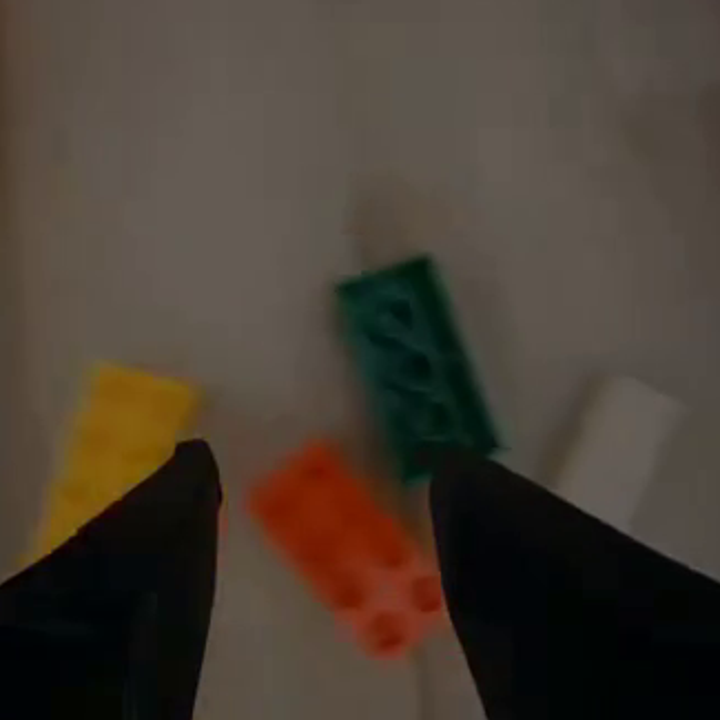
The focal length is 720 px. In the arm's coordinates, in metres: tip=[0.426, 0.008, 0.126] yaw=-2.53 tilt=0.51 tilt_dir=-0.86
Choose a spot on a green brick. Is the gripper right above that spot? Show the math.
Green brick: pixel (422, 366)
Where the gripper would land: (325, 475)
Gap right in the image: about 0.029 m
Gap up in the image: about 0.032 m
Image right, in the arm's axes = (cos(yaw), sin(yaw)) = (cos(-2.53), sin(-2.53)) = (-0.819, -0.574)
Image up, in the arm's axes = (-sin(yaw), cos(yaw)) = (0.574, -0.819)
Move = gap right * image right + gap up * image up = 0.029 * (-0.819, -0.574) + 0.032 * (0.574, -0.819) = (-0.005, -0.043) m
Goal = tip + move = (0.426, 0.008) + (-0.005, -0.043) = (0.421, -0.035) m
Distance to move = sqrt((-0.005)^2 + (-0.043)^2) = 0.043 m
Lined up (within 0.02 m)? 0.043 >= 0.02, so no
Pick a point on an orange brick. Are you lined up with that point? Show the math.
Orange brick: pixel (346, 548)
Where the gripper would land: (325, 475)
Gap right in the image: about 0.005 m
Gap up in the image: about -0.021 m
Image right, in the arm's axes = (cos(yaw), sin(yaw)) = (cos(-2.53), sin(-2.53)) = (-0.819, -0.574)
Image up, in the arm's axes = (-sin(yaw), cos(yaw)) = (0.574, -0.819)
Move = gap right * image right + gap up * image up = 0.005 * (-0.819, -0.574) + (-0.021) * (0.574, -0.819) = (-0.016, 0.014) m
Goal = tip + move = (0.426, 0.008) + (-0.016, 0.014) = (0.410, 0.022) m
Distance to move = sqrt((-0.016)^2 + 0.014^2) = 0.021 m
Lined up (within 0.02 m)? 0.021 >= 0.02, so no
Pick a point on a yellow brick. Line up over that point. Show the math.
Yellow brick: pixel (118, 450)
Where the gripper would land: (325, 475)
Gap right in the image: about -0.062 m
Gap up in the image: about 0.008 m
Image right, in the arm's axes = (cos(yaw), sin(yaw)) = (cos(-2.53), sin(-2.53)) = (-0.819, -0.574)
Image up, in the arm's axes = (-sin(yaw), cos(yaw)) = (0.574, -0.819)
Move = gap right * image right + gap up * image up = -0.062 * (-0.819, -0.574) + 0.008 * (0.574, -0.819) = (0.055, 0.029) m
Goal = tip + move = (0.426, 0.008) + (0.055, 0.029) = (0.481, 0.037) m
Distance to move = sqrt(0.055^2 + 0.029^2) = 0.062 m
Lined up before the move (within 0.02 m)? 0.062 >= 0.02, so no
